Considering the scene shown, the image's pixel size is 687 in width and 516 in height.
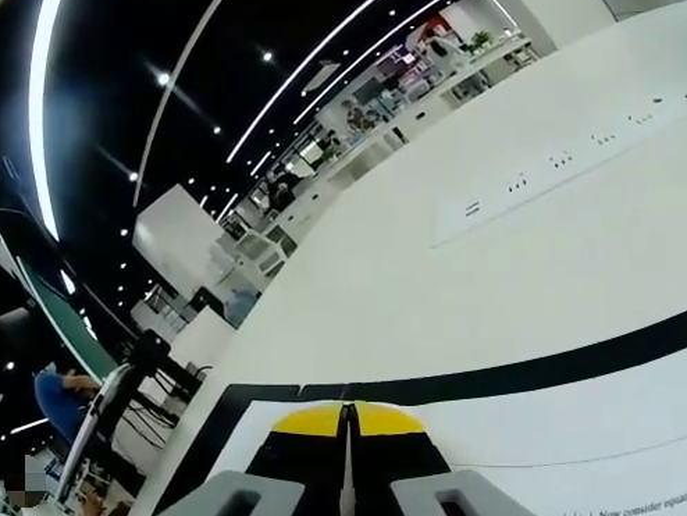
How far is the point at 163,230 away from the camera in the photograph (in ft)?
12.813

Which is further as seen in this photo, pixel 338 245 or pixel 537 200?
pixel 338 245

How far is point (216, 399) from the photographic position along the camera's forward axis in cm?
33.1

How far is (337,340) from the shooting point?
0.744ft

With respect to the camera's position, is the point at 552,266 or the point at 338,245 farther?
the point at 338,245

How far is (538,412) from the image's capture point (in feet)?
0.225

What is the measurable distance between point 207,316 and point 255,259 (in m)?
1.485

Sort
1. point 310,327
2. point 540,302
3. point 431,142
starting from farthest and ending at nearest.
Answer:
point 431,142 > point 310,327 > point 540,302

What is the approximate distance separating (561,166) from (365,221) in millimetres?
307

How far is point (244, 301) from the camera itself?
3.744 metres

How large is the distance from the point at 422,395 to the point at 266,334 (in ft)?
0.991

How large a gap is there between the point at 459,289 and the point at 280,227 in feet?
9.422

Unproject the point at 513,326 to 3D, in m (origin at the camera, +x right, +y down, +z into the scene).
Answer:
(0.076, 0.029, 0.113)

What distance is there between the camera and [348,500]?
0.097m

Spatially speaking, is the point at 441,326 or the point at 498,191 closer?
the point at 441,326

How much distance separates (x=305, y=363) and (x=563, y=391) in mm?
201

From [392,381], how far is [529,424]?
83 mm

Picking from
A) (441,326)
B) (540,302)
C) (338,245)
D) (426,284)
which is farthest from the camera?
(338,245)

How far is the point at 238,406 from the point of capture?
0.260 metres

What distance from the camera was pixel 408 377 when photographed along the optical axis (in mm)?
138

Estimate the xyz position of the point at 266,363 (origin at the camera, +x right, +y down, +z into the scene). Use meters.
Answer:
(-0.085, 0.114, 0.299)

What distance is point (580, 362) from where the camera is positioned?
7.4 cm

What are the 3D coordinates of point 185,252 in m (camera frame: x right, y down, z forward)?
(-2.341, -0.113, 3.935)
